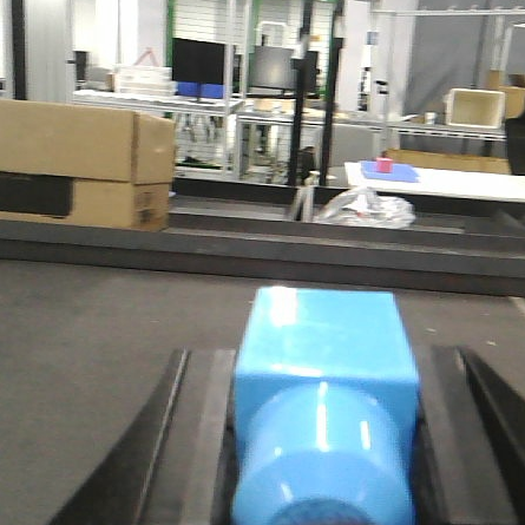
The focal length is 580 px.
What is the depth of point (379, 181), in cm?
217.9
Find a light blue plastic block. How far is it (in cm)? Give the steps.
Position in the image: (322, 341)
Endpoints: (233, 410), (417, 412)
Span in the image = sqrt((417 - 233)**2 + (412 - 410)**2) = 184 px
Actual span ~ 2.9 cm
Depth = focal length * actual span / span in the image = 580 * 2.9 / 184 = 9.1 cm
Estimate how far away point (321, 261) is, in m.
1.045
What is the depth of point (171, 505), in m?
0.076
